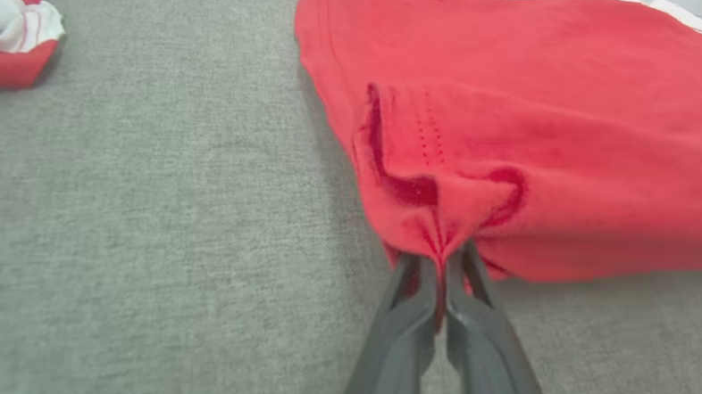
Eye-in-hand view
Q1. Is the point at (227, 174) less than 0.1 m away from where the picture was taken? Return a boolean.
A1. False

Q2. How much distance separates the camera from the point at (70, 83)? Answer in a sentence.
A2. From the viewpoint of this photo, the point at (70, 83) is 0.178 m away.

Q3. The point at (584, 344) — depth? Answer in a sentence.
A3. The point at (584, 344) is at a depth of 0.126 m.

